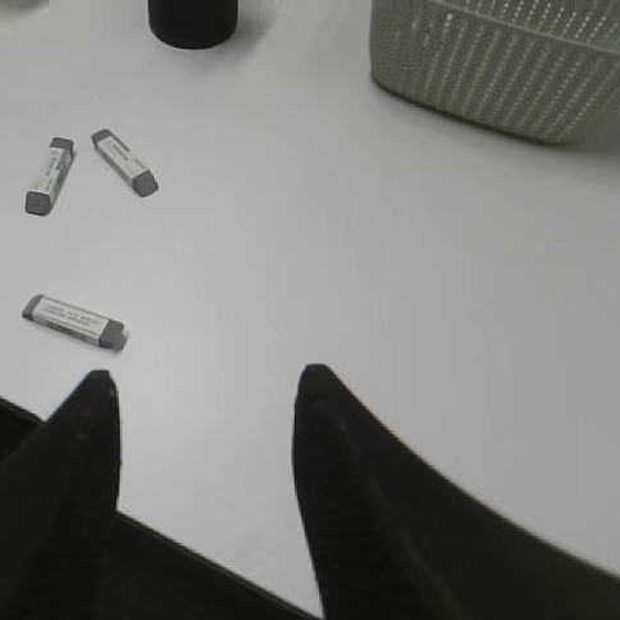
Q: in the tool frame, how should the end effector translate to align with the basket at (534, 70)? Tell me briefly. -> Shift it 21.8 cm right and 2.9 cm up.
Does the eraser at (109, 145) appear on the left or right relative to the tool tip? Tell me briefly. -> Confirmed: left.
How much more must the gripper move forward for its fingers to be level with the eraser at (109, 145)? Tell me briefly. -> 34.5 cm along the approach axis.
